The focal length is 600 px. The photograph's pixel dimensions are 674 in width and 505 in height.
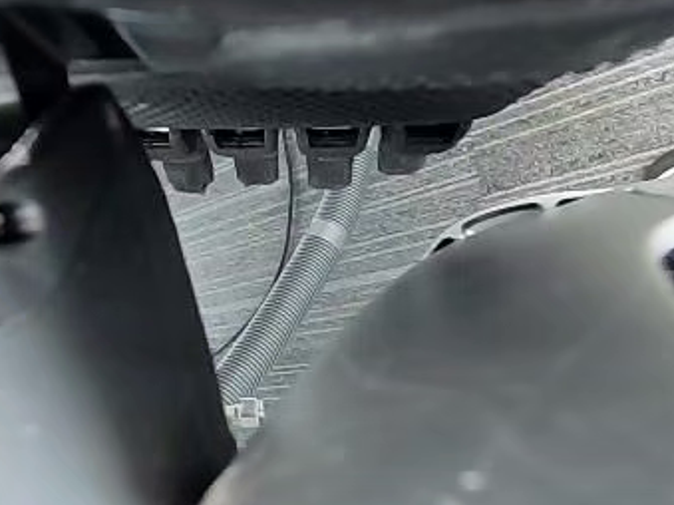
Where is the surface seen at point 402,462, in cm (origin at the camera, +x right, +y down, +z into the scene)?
(0.8, 2.7, 7.4)

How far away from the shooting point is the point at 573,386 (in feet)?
0.266

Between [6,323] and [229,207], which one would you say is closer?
[6,323]

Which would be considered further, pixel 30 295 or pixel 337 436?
pixel 337 436

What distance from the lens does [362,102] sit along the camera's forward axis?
95mm

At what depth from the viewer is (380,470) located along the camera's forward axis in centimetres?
7.4

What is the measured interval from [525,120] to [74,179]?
0.614 metres

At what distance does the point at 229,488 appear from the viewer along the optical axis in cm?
7.5

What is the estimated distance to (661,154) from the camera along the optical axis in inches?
21.87

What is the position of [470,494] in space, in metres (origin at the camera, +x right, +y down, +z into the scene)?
(0.015, 0.028, 0.069)

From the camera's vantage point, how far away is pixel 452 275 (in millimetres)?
110

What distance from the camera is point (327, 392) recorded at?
0.294ft

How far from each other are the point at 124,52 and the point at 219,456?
0.050m

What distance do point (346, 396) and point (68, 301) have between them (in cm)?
4.8

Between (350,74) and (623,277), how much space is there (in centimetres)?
6.3

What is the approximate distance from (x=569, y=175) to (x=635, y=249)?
0.520 meters

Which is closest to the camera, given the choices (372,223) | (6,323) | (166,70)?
(6,323)

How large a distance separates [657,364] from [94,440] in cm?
7.2

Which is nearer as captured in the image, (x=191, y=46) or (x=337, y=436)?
(x=191, y=46)

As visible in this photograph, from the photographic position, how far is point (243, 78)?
0.069 m

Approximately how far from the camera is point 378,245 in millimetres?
723

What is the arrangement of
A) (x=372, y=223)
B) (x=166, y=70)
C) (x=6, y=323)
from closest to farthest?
(x=6, y=323) < (x=166, y=70) < (x=372, y=223)

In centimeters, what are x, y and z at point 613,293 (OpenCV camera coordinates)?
(4.3, 0.7, 9.8)
